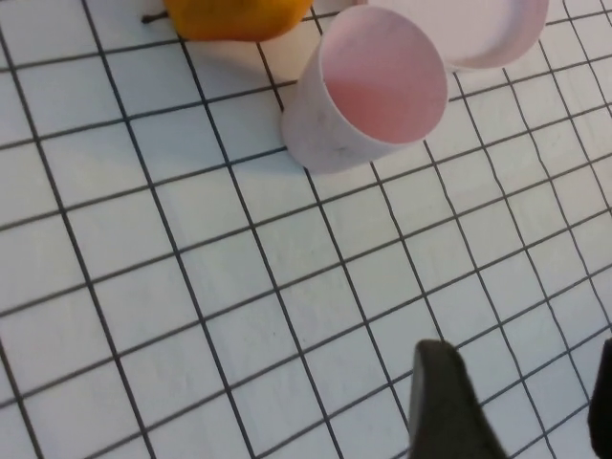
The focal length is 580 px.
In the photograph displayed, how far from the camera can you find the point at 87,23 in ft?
1.10

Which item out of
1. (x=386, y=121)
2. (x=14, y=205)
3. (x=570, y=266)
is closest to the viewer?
(x=14, y=205)

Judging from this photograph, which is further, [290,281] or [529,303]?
[529,303]

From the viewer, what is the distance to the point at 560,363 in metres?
0.43

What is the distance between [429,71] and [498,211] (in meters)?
0.15

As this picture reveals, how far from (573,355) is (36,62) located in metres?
0.40

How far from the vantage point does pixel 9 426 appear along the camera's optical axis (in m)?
0.28

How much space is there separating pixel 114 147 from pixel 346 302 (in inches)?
6.52

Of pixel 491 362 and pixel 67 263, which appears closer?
pixel 67 263

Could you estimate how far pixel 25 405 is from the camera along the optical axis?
28.2cm

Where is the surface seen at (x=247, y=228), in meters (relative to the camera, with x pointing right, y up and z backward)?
(-0.037, 0.004, -0.349)

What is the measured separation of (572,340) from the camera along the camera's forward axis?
17.09 inches

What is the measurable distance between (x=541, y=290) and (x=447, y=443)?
387mm

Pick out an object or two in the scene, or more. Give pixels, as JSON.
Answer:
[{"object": "cup", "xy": [368, 91]}]

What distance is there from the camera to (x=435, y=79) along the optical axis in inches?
12.69

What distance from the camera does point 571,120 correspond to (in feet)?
1.57

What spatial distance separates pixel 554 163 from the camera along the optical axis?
46.2cm

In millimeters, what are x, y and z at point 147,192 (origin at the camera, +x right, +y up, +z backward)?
(-90, 24, -328)
